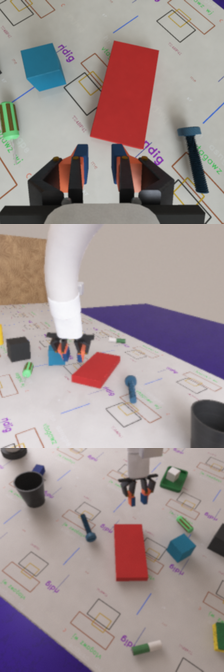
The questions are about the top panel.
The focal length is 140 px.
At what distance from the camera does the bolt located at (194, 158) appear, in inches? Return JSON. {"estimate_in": 8.4}
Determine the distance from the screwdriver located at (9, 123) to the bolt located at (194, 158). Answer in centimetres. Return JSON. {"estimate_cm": 27.4}
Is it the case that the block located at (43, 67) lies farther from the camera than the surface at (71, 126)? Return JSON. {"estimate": false}
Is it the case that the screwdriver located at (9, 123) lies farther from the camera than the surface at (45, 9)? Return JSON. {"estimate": false}
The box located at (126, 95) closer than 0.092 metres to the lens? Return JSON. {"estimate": false}
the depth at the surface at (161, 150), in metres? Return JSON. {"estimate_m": 0.231}
